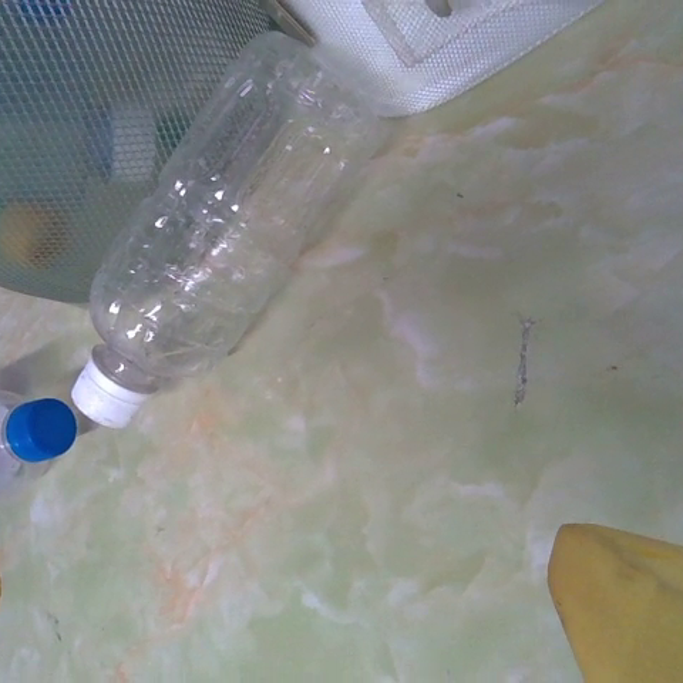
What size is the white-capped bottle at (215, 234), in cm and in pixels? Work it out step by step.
Actual size ≈ 15.9 cm
Endpoints: (90, 416), (330, 68)
Apparent size = √((330 - 90)² + (416 - 68)²) = 423 px
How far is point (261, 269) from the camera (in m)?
0.207
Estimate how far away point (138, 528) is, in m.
0.255
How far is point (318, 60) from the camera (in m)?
0.183
